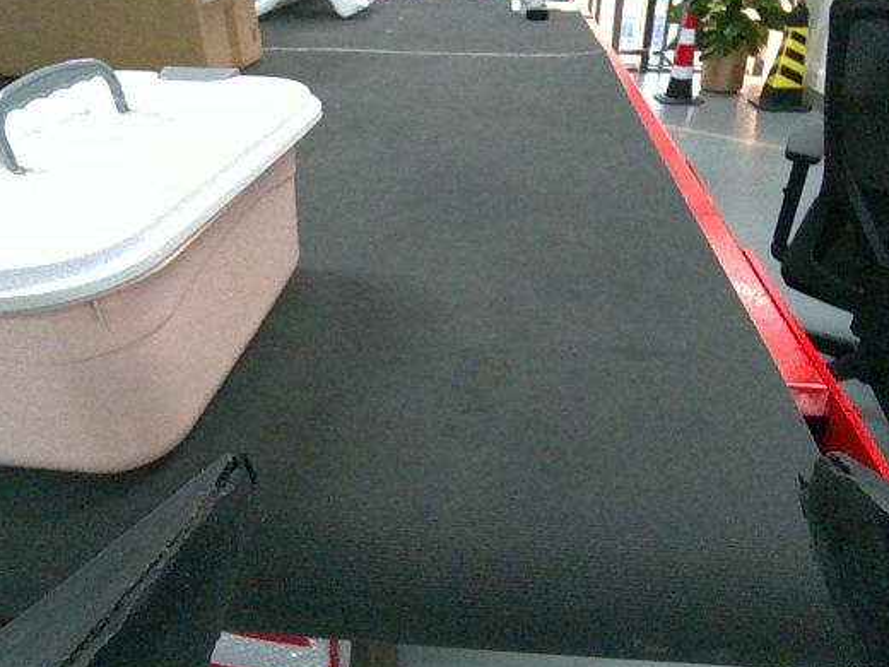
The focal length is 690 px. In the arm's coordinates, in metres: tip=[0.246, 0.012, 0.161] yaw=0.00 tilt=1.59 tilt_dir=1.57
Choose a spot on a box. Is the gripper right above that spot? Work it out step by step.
Box: at (93, 320)
Spot straight below the gripper: below the picture
Gap right in the picture ≈ -0.184 m
Gap up in the picture ≈ 0.201 m
Picture right, in the arm's axes = (cos(yaw), sin(yaw)) = (cos(0.00), sin(0.00)) = (1.000, 0.000)
Picture up, in the arm's axes = (-sin(yaw), cos(yaw)) = (0.000, 1.000)
Move = gap right * picture right + gap up * picture up = -0.184 * (1.000, 0.000) + 0.201 * (0.000, 1.000) = (-0.184, 0.201) m
New position = tip + move = (0.246, 0.012) + (-0.184, 0.201) = (0.062, 0.213) m
Distance to move = sqrt((-0.184)^2 + 0.201^2) = 0.273 m
Lined up (within 0.02 m)? 0.273 >= 0.02, so no
